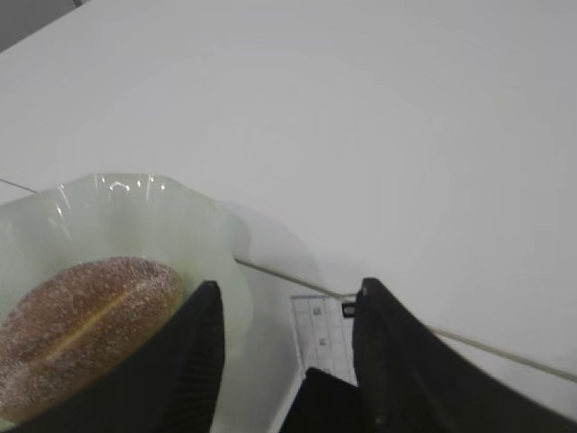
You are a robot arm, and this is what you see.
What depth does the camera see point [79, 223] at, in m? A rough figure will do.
0.33 metres
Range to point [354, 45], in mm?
534 millimetres
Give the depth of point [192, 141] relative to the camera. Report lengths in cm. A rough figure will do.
44 centimetres
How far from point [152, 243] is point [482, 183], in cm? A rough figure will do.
26 centimetres
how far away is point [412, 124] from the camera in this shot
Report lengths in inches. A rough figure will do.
16 inches
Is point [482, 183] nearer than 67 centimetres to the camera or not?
yes
